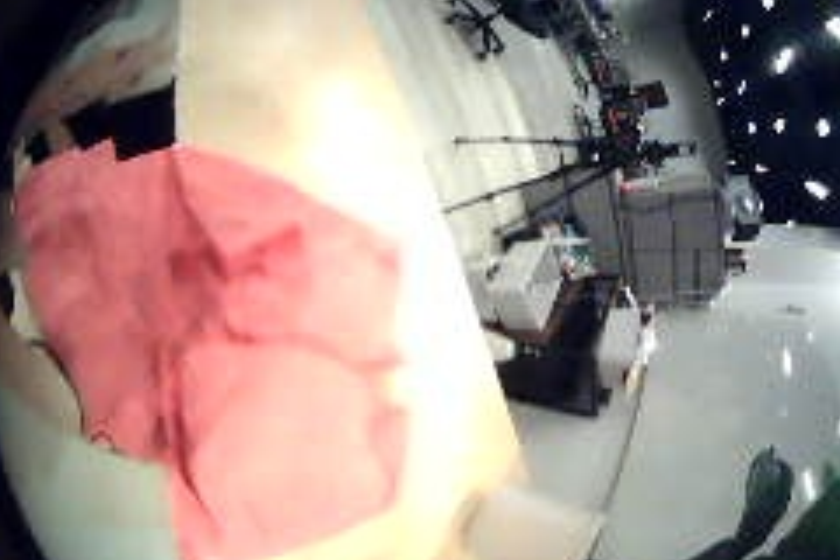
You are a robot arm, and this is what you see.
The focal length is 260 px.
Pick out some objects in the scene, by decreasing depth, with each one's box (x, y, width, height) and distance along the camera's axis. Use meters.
1. white box: [490, 242, 74, 87], 1.354 m
2. white box: [598, 308, 42, 80], 1.025 m

